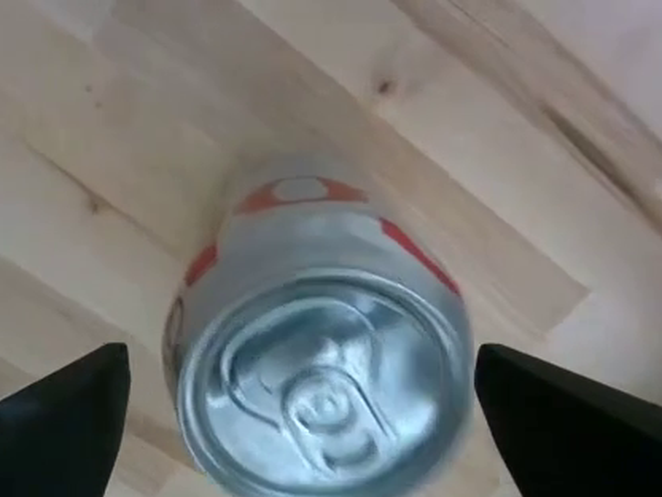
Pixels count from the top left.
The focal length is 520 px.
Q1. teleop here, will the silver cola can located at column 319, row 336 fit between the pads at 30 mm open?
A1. No

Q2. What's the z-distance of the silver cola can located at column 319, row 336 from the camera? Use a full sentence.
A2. Relative to the camera, the silver cola can located at column 319, row 336 sits at a depth of 92 mm.

